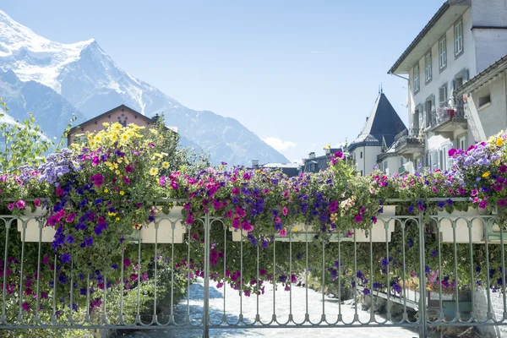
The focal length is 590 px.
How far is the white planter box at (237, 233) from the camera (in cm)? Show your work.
Endpoints: (231, 234), (247, 234)
True size ≈ 14.8 cm
Size in the image = 247 - 231 = 16 px
Distance = focal length × true size / size in the image = 590 × 14.8 / 16 = 545.8 cm
